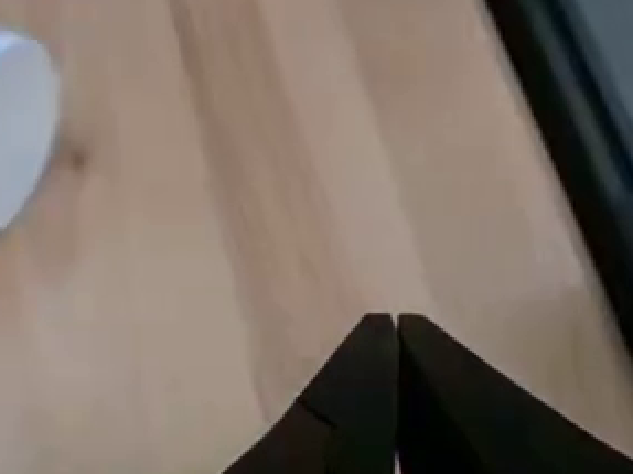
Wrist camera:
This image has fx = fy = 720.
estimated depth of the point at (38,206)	16.9cm
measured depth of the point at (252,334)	16.7cm
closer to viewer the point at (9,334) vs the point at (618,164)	the point at (9,334)
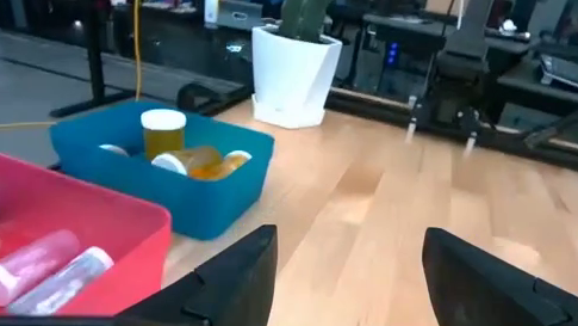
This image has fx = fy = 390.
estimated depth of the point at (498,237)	41.9cm
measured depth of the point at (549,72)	98.6cm
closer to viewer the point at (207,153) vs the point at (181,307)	the point at (181,307)
